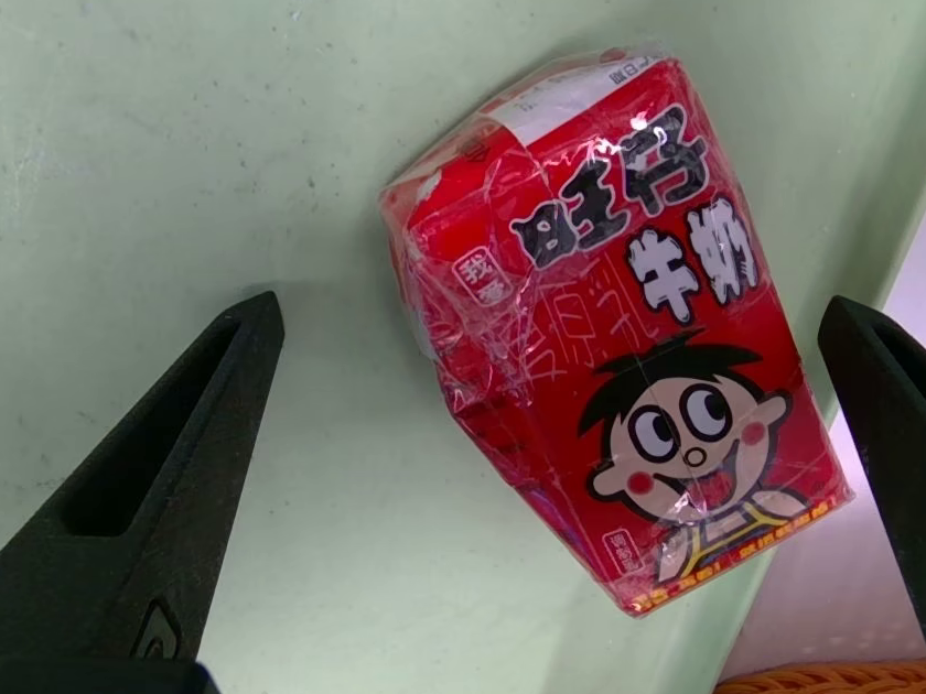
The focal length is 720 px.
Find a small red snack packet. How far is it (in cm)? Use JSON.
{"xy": [591, 295], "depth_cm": 11.1}
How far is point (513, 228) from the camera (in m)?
0.10
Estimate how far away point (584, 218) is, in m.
0.10
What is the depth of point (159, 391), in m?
0.09
